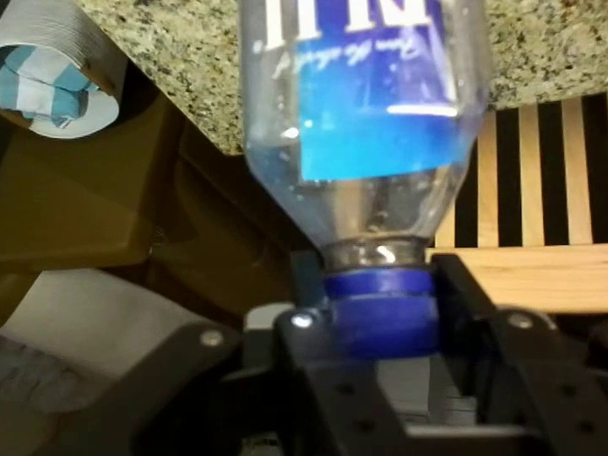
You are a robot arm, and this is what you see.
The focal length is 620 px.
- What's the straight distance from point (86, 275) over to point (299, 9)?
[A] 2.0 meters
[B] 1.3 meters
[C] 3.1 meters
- [A] 2.0 meters
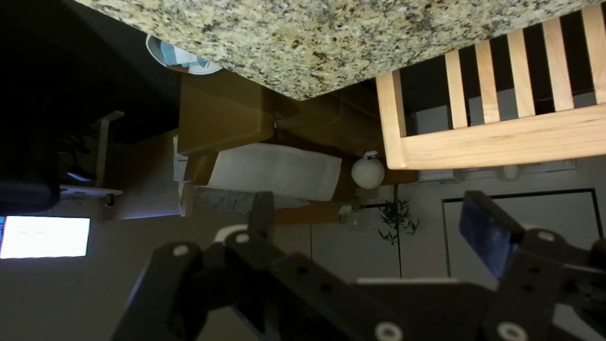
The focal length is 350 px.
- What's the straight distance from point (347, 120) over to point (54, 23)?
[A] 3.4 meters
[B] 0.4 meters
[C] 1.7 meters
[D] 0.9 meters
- [C] 1.7 meters
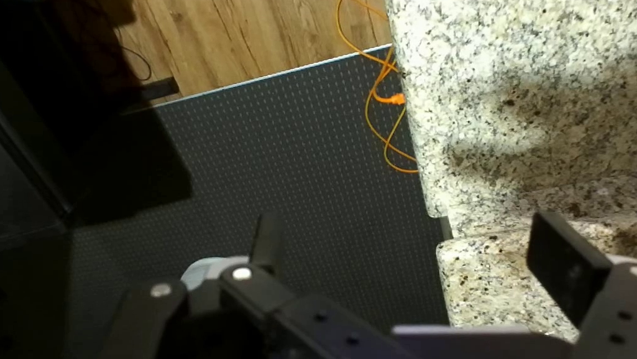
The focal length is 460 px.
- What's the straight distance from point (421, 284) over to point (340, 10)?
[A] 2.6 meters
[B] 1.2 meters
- [B] 1.2 meters
